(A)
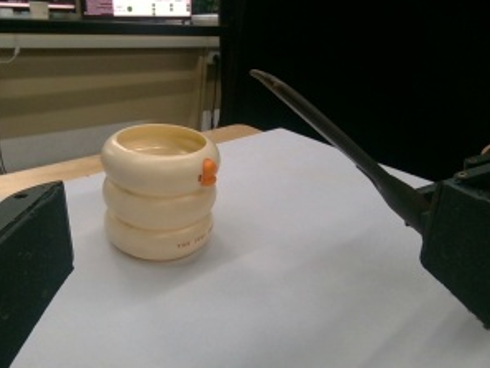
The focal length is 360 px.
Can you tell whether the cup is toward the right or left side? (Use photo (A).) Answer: left
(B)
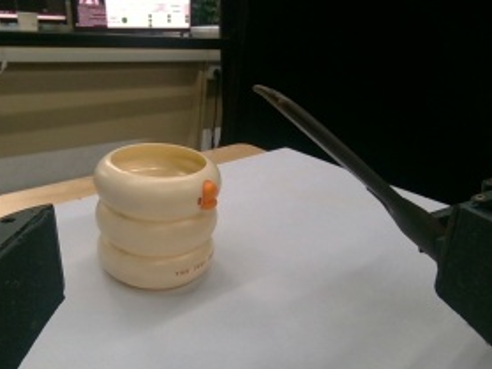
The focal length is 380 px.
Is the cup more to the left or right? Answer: left
